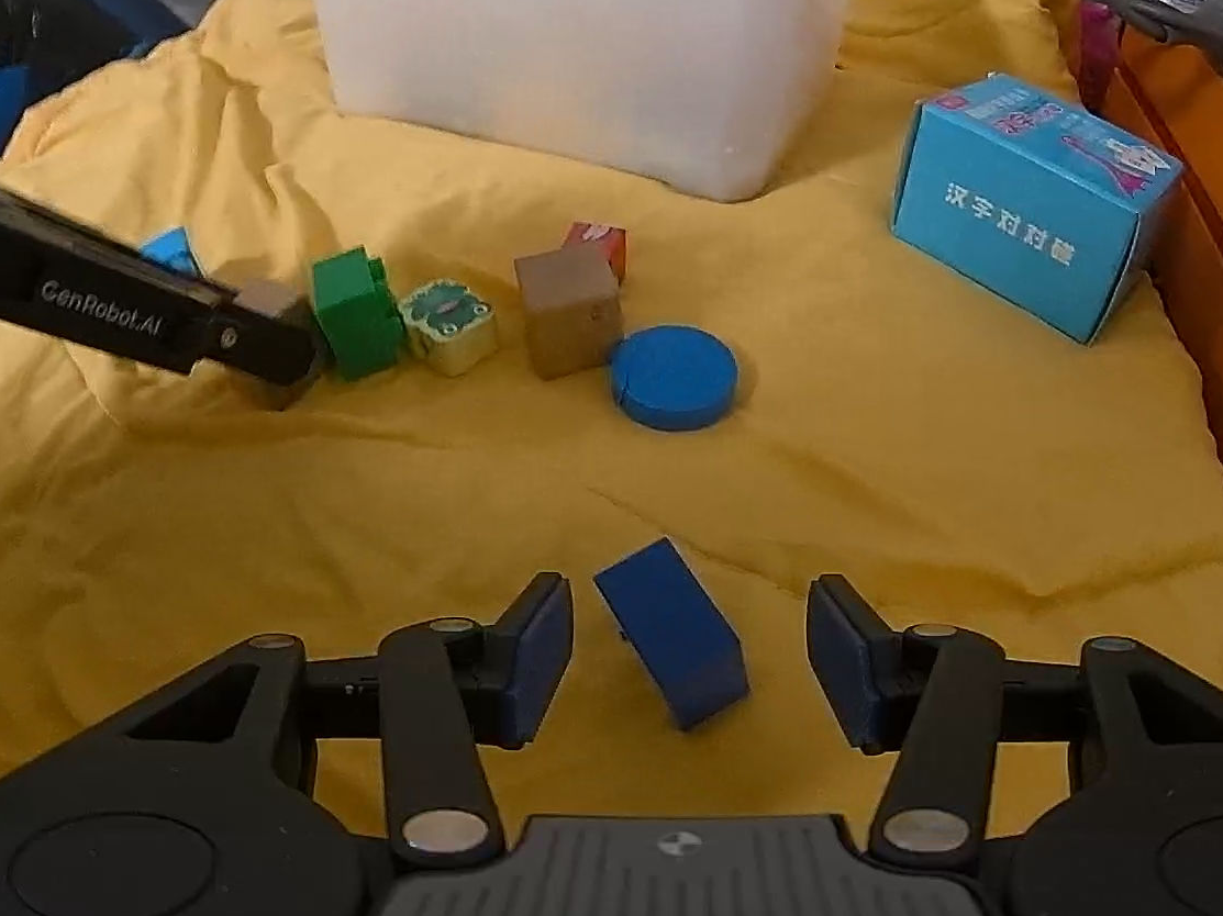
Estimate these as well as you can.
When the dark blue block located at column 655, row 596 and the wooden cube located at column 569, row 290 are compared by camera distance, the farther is the wooden cube.
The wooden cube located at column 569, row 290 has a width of 2.8cm.
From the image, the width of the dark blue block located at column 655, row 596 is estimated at 1.9cm.
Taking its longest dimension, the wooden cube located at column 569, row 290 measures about 4.0cm.
